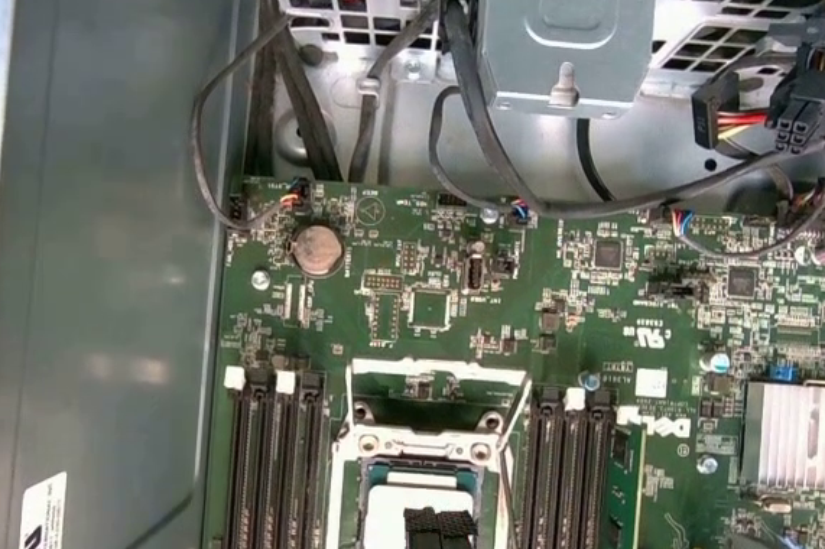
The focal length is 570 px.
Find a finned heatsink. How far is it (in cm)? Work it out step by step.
Pixel: (805, 429)
Edge pixels: (802, 487), (807, 386)
Span in the image = sqrt((807 - 802)^2 + (487 - 386)^2) = 101 px
Real span: about 4.1 cm
Depth = focal length * real span / span in the image = 570 * 4.1 / 101 = 23.1 cm
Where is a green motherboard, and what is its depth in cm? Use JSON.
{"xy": [620, 347], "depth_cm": 24.2}
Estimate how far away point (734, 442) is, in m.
0.242
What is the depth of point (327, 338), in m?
0.242
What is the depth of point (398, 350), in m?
0.242
